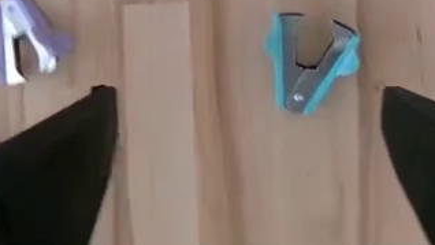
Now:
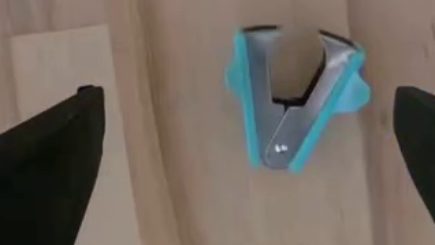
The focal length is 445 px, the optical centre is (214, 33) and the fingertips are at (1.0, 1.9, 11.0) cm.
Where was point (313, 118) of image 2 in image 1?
[322, 78]
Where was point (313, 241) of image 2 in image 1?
[316, 168]
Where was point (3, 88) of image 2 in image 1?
[114, 39]
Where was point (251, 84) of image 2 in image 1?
[282, 51]
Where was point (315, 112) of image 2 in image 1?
[323, 75]
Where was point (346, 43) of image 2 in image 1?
[349, 30]
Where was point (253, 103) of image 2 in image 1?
[282, 65]
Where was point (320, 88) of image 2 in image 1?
[327, 59]
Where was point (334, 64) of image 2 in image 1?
[339, 43]
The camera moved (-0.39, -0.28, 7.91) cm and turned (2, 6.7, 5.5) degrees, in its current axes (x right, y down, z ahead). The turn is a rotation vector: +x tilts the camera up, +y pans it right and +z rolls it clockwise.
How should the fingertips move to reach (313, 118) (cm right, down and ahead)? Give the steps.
In image 1: (322, 78)
Lens distortion: small
Corrected for the turn = (322, 78) rotated by (-2, -6.7, -5.5) degrees = (273, 85)
Disparity in x = 273 − 313 = -40 px
Pixels from centre = 273 − 214 = 59 px
Depth = (focal length × move right − pixels from centre × move ahead) / disparity = (445 × (-0.39) − 59 × 7.91) / (-40) = (-173.55 − 466.69) / (-40) = -640.24 / (-40) = 16.0 cm
Right of the camera = (x − centre x) × depth / focal length = (313 − 214) × 16.0 / 445 = 3.6 cm
Down from the camera = (y − centre y) × depth / focal length = (118 − 33) × 16.0 / 445 = 3.1 cm
From the fingertips = (right, down, depth) − fingertips = (3.6, 3.1, 16.0) − (1.0, 1.9, 11.0) = (2.6, 1.2, 5.0) cm
Between the fingers? no
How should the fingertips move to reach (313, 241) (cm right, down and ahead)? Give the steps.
In image 1: (316, 168)
Lens distortion: small
Corrected for the turn = (316, 168) rotated by (-2, -6.7, -5.5) degrees = (276, 174)
Disparity in y = 174 − 241 = -67 px
Pixels from centre = 174 − 33 = 141 px
Depth = (focal length × move down − pixels from centre × move ahead) / disparity = (445 × (-0.28) − 141 × 7.91) / (-67) = (-124.6 − 1115.31) / (-67) = -1239.91 / (-67) = 18.5 cm
Right of the camera = (x − centre x) × depth / focal length = (313 − 214) × 18.5 / 445 = 4.1 cm
Down from the camera = (y − centre y) × depth / focal length = (241 − 33) × 18.5 / 445 = 8.6 cm
From the fingertips = (right, down, depth) − fingertips = (4.1, 8.6, 18.5) − (1.0, 1.9, 11.0) = (3.1, 6.7, 7.5) cm
Between the fingers? no
